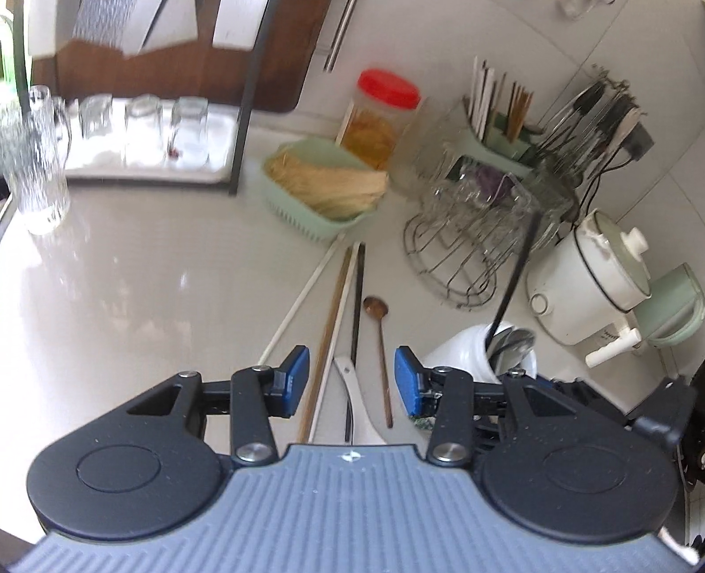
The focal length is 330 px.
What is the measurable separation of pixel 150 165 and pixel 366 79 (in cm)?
31.3

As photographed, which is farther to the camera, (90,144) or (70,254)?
(90,144)

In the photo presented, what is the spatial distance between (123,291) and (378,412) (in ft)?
0.959

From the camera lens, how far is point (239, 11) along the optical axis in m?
0.216

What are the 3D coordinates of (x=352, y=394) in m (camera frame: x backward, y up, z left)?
(-0.320, -0.109, 0.000)

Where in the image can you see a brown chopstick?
(332,317)

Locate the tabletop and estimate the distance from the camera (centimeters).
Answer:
(132, 282), 29.3 centimeters

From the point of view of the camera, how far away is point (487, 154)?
1.513 ft

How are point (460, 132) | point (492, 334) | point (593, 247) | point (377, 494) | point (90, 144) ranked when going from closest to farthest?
point (377, 494)
point (492, 334)
point (90, 144)
point (593, 247)
point (460, 132)

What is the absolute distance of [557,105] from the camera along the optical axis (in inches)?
19.63

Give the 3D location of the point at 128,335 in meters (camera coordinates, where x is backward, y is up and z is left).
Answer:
(-0.265, -0.049, 0.216)

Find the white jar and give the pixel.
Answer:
(460, 353)

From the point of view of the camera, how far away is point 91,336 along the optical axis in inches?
9.72

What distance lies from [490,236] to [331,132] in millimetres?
318

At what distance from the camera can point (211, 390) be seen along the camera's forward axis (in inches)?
3.63

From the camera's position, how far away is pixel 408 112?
1.382ft

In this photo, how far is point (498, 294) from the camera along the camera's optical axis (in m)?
0.492

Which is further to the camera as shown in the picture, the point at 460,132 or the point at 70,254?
the point at 460,132

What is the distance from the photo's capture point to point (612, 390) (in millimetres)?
492

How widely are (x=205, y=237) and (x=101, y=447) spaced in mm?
340
